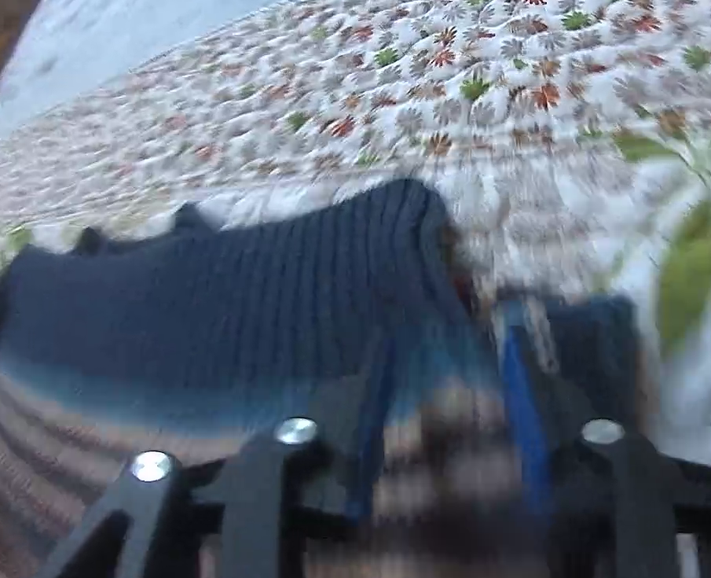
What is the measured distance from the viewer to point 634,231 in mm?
146

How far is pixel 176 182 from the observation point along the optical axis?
289 millimetres

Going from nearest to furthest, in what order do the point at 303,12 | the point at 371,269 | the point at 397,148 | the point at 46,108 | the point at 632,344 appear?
the point at 632,344, the point at 371,269, the point at 397,148, the point at 303,12, the point at 46,108

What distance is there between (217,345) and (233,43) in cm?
23.3

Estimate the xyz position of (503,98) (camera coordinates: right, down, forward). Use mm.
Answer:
(63, -82, 189)

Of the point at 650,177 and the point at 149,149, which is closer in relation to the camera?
the point at 650,177

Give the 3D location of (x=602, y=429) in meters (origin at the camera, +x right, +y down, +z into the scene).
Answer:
(0.042, 0.026, 0.075)

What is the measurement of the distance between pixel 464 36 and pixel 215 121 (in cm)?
16.8

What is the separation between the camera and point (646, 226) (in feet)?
0.472

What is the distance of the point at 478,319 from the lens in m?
0.167

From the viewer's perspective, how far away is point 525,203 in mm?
170

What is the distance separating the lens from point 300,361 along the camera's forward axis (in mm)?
178

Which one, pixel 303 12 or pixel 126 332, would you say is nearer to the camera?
pixel 126 332

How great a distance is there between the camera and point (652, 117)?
0.151 metres

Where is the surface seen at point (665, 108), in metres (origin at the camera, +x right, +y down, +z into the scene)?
(0.118, -0.068, 0.148)

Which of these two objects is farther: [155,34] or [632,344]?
[155,34]

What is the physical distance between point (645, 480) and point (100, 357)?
249mm

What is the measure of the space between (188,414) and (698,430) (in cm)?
18.9

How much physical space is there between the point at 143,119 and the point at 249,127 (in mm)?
136

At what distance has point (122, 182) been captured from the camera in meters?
0.323

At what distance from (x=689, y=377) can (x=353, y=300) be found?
0.391 ft

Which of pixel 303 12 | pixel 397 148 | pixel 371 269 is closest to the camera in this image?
pixel 371 269

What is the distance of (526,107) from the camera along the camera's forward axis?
0.598ft
